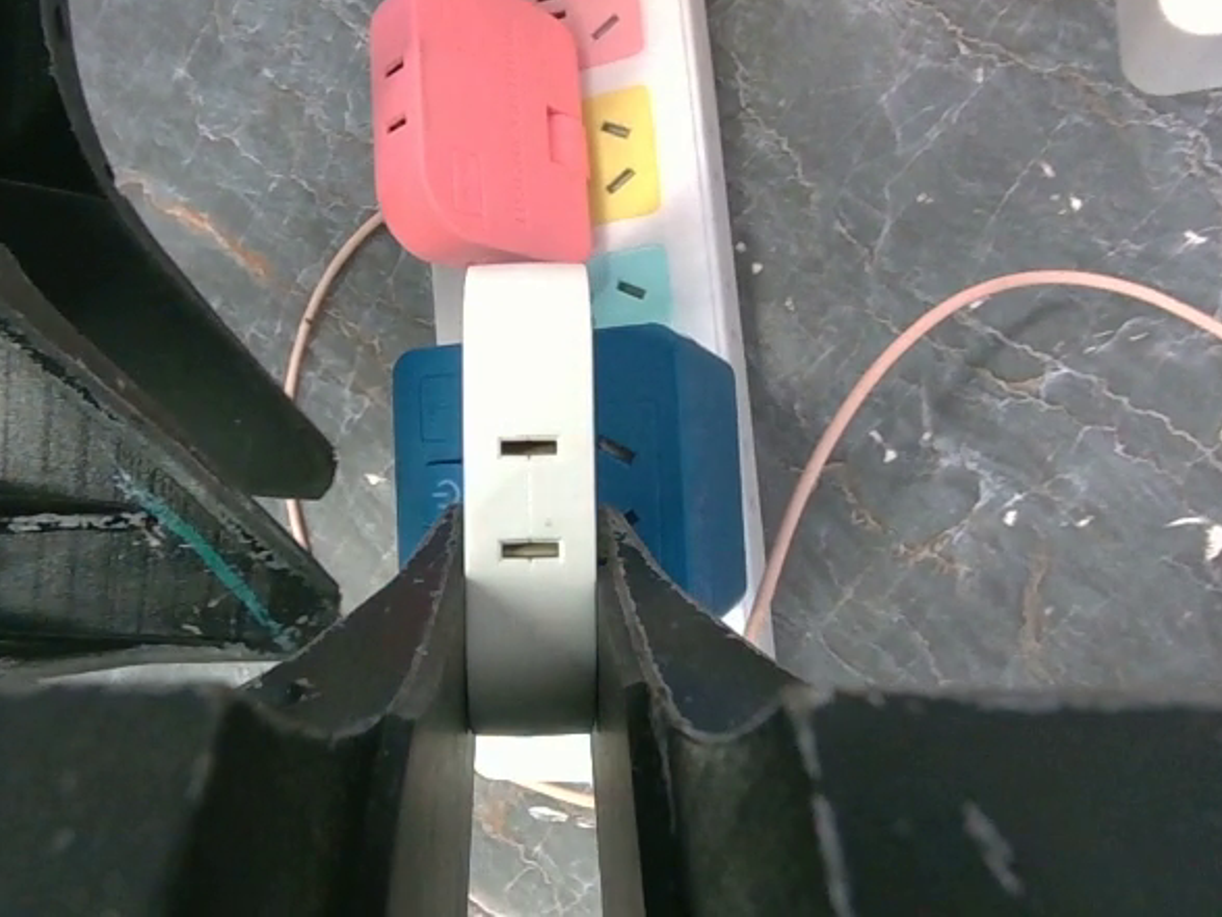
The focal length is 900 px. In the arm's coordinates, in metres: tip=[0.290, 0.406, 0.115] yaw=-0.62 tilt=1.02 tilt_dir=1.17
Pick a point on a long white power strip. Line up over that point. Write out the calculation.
Long white power strip: at (661, 267)
Spot straight below the gripper: (669, 515)
Offset right in the image ≈ 0.007 m
Offset up in the image ≈ 0.061 m
Image right, in the arm's axes = (cos(yaw), sin(yaw)) = (cos(-0.62), sin(-0.62)) = (0.814, -0.581)
Image up, in the arm's axes = (-sin(yaw), cos(yaw)) = (0.581, 0.814)
Move = offset right * image right + offset up * image up = 0.007 * (0.814, -0.581) + 0.061 * (0.581, 0.814) = (0.041, 0.046) m
Target = tip + move = (0.290, 0.406) + (0.041, 0.046) = (0.331, 0.452) m
Distance to move = sqrt(0.041^2 + 0.046^2) = 0.062 m
Lined up before moving (within 0.02 m)? 0.062 >= 0.02, so no
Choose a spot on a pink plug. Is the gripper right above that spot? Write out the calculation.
Pink plug: at (479, 127)
Spot straight below the gripper: (669, 515)
Offset right in the image ≈ -0.025 m
Offset up in the image ≈ 0.084 m
Image right, in the arm's axes = (cos(yaw), sin(yaw)) = (cos(-0.62), sin(-0.62)) = (0.814, -0.581)
Image up, in the arm's axes = (-sin(yaw), cos(yaw)) = (0.581, 0.814)
Move = offset right * image right + offset up * image up = -0.025 * (0.814, -0.581) + 0.084 * (0.581, 0.814) = (0.028, 0.083) m
Target = tip + move = (0.290, 0.406) + (0.028, 0.083) = (0.318, 0.489) m
Distance to move = sqrt(0.028^2 + 0.083^2) = 0.088 m
Lined up (within 0.02 m)? 0.088 >= 0.02, so no
